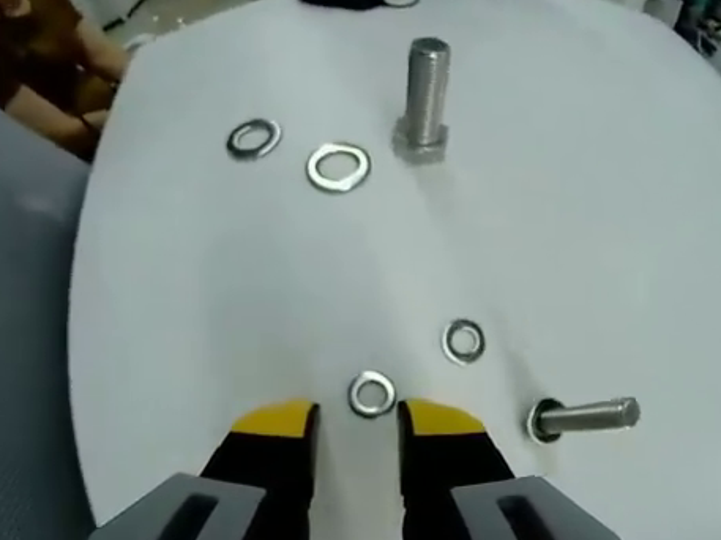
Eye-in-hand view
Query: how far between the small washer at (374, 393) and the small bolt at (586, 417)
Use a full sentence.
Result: distance from the small washer at (374, 393) to the small bolt at (586, 417) is roughly 8.2 cm
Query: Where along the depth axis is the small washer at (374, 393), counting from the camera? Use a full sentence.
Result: By my estimate, the small washer at (374, 393) is 12.6 cm from the camera.
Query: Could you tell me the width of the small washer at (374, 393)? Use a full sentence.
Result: To fit around the small washer at (374, 393), the fingers should spread 1.9 cm.
